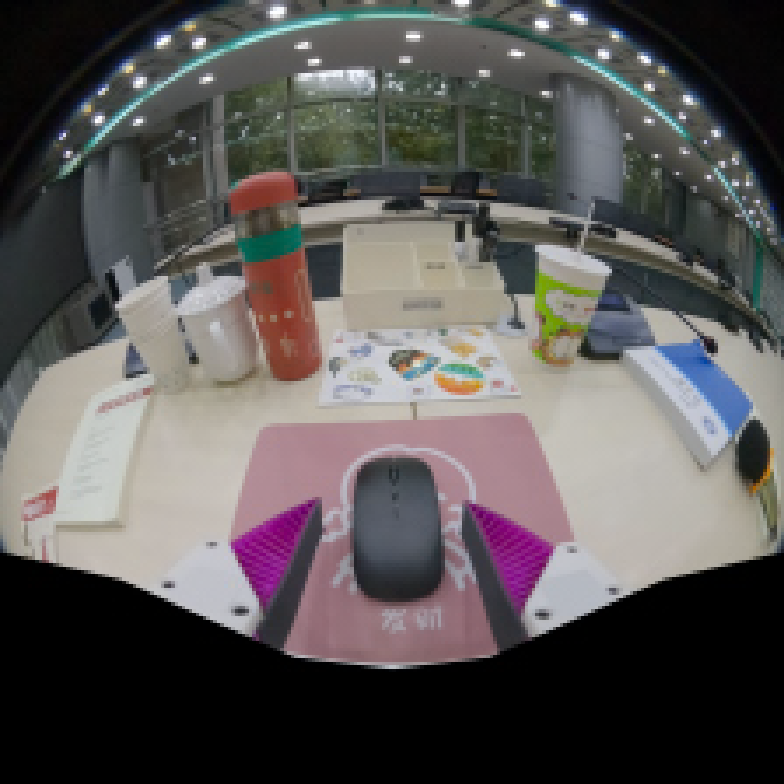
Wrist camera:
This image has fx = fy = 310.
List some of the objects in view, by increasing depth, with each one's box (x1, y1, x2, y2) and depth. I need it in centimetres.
1. black computer mouse: [354, 458, 444, 602], 18.5 cm
2. red thermos bottle: [231, 172, 322, 382], 21.5 cm
3. pink mouse pad: [231, 413, 574, 665], 24.0 cm
4. white paper cup: [116, 276, 175, 336], 24.3 cm
5. green and white drink cup: [532, 245, 612, 368], 25.9 cm
6. white lidded mug: [178, 262, 259, 382], 26.5 cm
7. white paper cup: [133, 318, 189, 396], 29.4 cm
8. sticker sheet: [318, 326, 522, 406], 35.1 cm
9. beige storage box: [340, 220, 508, 329], 40.9 cm

